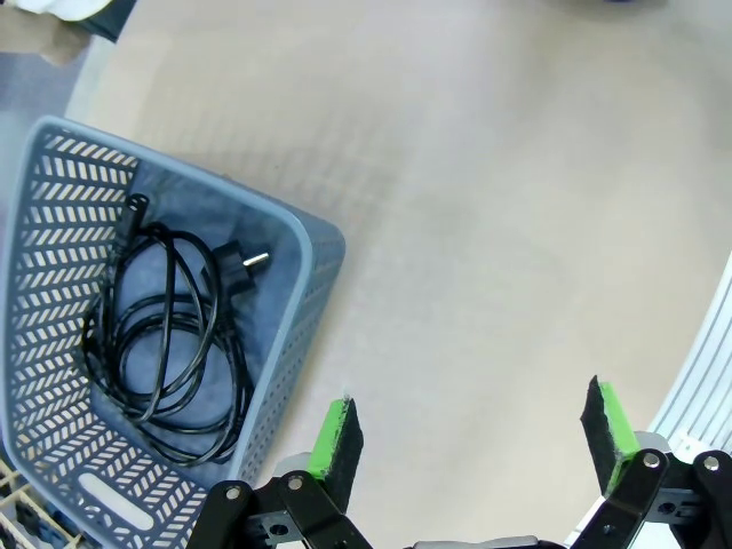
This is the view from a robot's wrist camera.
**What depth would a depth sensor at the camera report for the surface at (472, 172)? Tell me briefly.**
Estimated at 28.2 cm.

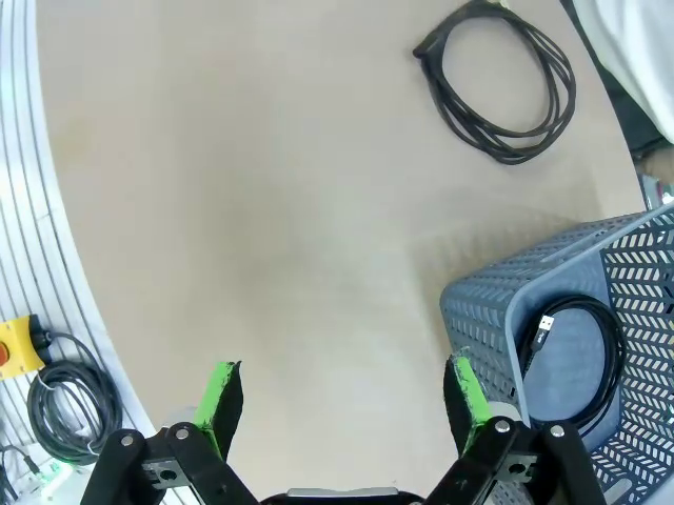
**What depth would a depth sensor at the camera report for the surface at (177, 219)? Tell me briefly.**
Estimated at 29.7 cm.

